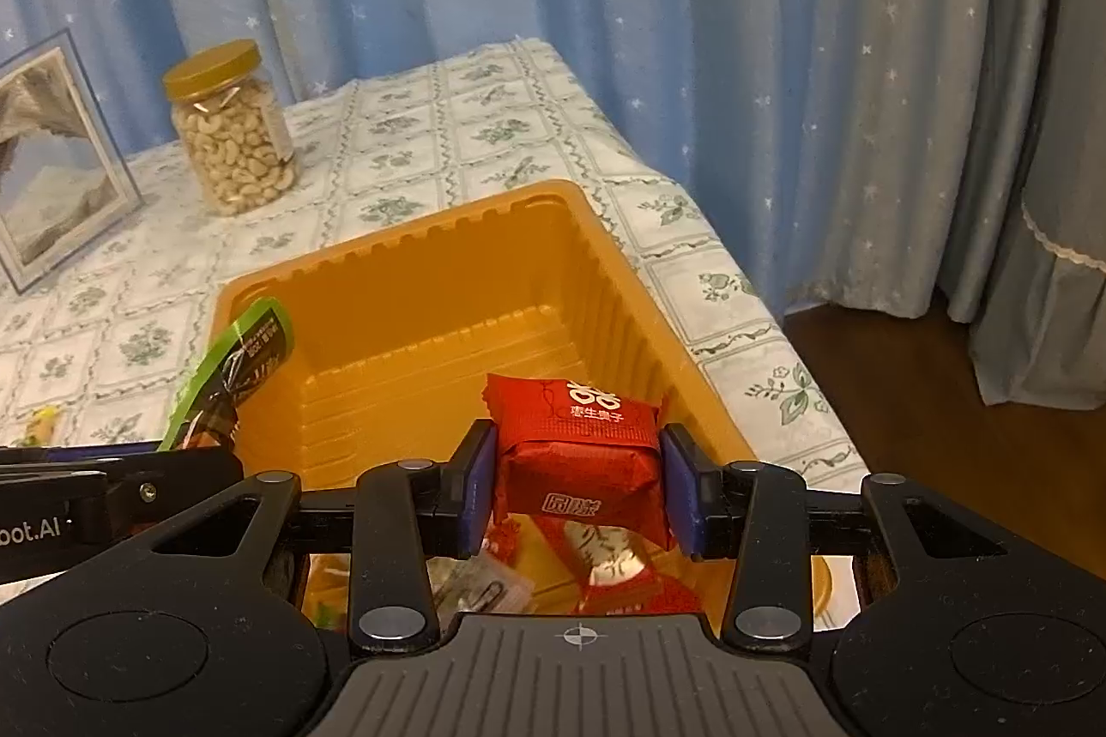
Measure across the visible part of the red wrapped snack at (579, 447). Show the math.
True span ≈ 2.9 cm
Edges: (570, 520), (588, 386)
Span in the image = √((588 − 570)² + (520 − 386)²) = 135 px
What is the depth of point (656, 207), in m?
0.432
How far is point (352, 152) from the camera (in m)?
0.572
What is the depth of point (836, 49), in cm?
97.6
